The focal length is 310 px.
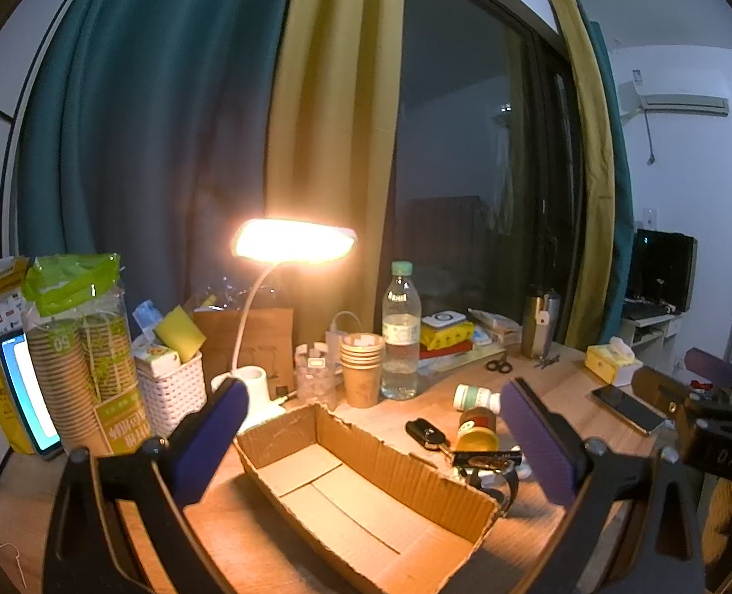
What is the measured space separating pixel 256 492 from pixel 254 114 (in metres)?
0.539

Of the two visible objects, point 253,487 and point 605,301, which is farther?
point 605,301

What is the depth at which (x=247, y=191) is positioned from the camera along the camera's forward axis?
466 millimetres

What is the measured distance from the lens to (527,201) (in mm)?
1173

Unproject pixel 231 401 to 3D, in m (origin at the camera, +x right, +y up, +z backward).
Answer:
(-0.046, -0.036, -0.094)

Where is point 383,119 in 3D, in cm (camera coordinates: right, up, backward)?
(3.3, 35.1, -53.3)

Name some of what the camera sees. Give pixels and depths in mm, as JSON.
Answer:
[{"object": "empty box", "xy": [359, 502], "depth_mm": 280}]

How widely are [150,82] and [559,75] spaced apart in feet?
5.413

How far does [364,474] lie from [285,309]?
0.254m

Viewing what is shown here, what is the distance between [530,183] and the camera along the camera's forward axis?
113.6cm

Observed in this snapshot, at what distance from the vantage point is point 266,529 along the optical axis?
0.232m

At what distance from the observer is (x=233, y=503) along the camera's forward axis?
25.7 cm

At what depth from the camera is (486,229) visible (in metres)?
1.096

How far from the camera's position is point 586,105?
0.884 m

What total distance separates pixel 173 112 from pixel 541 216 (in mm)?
1289

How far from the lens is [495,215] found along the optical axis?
1.141 metres

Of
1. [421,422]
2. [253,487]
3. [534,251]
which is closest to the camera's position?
[253,487]

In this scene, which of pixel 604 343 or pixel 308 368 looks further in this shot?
pixel 604 343
